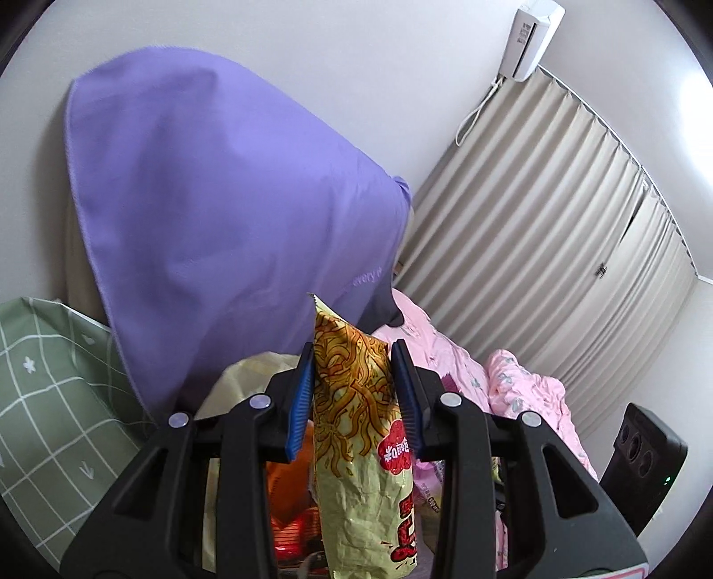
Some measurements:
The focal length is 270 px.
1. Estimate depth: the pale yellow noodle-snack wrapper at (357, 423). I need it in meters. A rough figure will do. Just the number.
0.09
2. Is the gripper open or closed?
The gripper is partly closed, with its jaws around a wrapper.
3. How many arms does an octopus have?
Eight arms.
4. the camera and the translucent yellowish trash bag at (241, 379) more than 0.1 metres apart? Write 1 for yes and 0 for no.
1
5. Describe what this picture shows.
A black gripper holds up a pale yellow snack wrapper in a room, with a plastic bag holding red and orange items behind it and fabrics and a curtain around.
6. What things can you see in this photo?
There is a snack wrapper, a black gripper, a pale plastic bag, purple cloth, green checked fabric, pink patterned fabric and a light grey pleated curtain.
